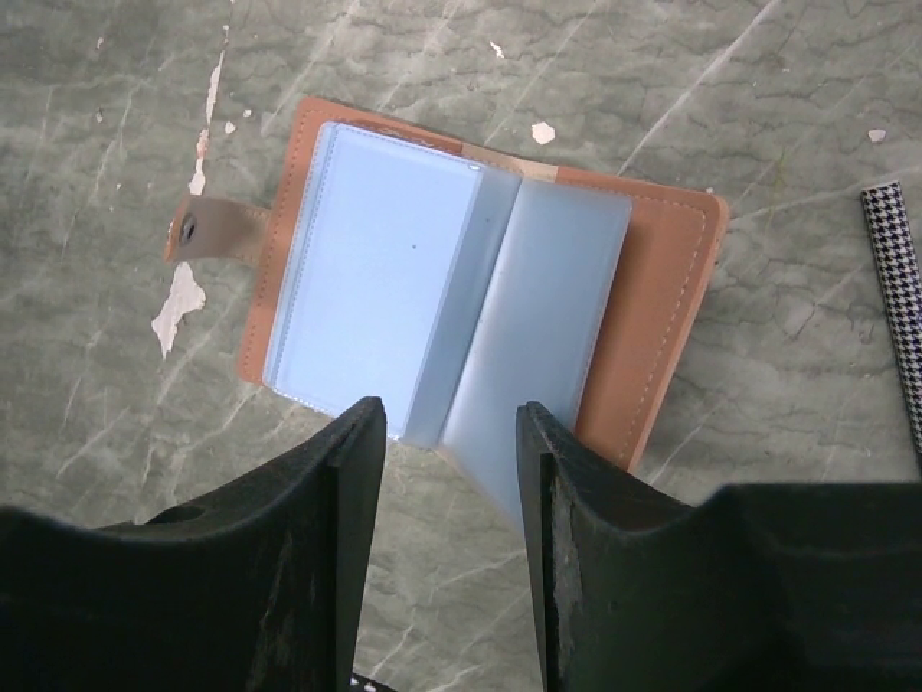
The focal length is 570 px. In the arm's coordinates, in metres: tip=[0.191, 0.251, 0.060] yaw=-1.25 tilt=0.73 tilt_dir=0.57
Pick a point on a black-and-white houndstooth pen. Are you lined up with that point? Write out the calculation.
Black-and-white houndstooth pen: at (885, 208)
Spot straight below the gripper: (481, 380)
Gap right in the image ≈ 0.114 m
Gap up in the image ≈ 0.053 m
Image right, in the arm's axes = (cos(yaw), sin(yaw)) = (cos(-1.25), sin(-1.25)) = (0.315, -0.949)
Image up, in the arm's axes = (-sin(yaw), cos(yaw)) = (0.949, 0.315)
Move = gap right * image right + gap up * image up = 0.114 * (0.315, -0.949) + 0.053 * (0.949, 0.315) = (0.086, -0.091) m
Goal = tip + move = (0.191, 0.251) + (0.086, -0.091) = (0.277, 0.160) m
Length of the move = sqrt(0.086^2 + (-0.091)^2) = 0.125 m
Lined up (within 0.02 m)? 0.125 >= 0.02, so no
